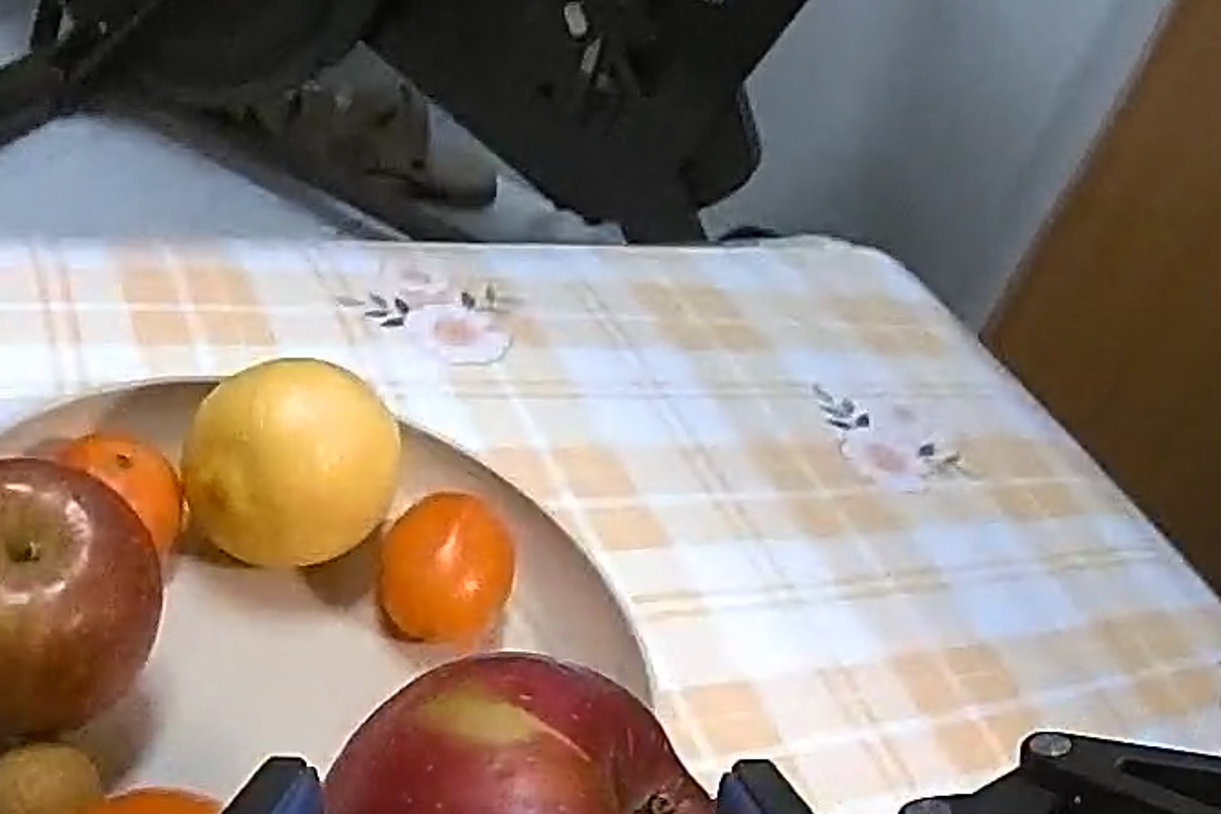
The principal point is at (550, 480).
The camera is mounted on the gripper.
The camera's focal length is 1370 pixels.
Give the position of the lemon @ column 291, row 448 in the camera frame (x right, y down, z forward), in centimeters.
Answer:
(-5.6, -0.6, 34.1)
